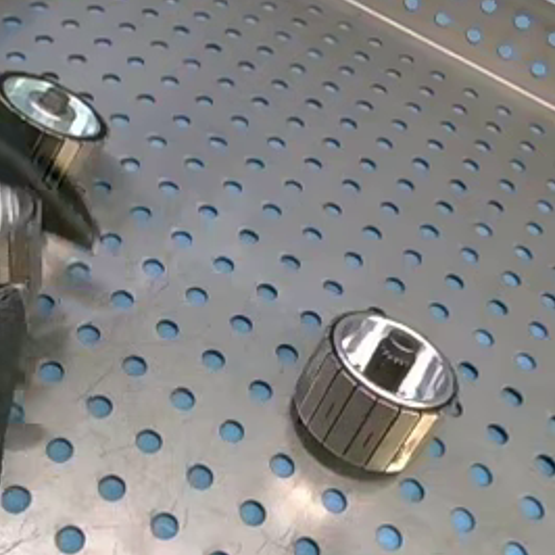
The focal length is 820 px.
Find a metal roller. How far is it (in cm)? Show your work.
Position in the image: (376, 384)
Edge pixels: (328, 451), (419, 335)
Span in the image = sqrt((419 - 328)**2 + (451 - 335)**2) = 147 px
Actual span ~ 3.7 cm
Distance = focal length * actual span / span in the image = 820 * 3.7 / 147 = 20.6 cm
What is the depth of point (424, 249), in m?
0.268
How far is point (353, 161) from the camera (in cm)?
29.0
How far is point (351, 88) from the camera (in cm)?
31.9
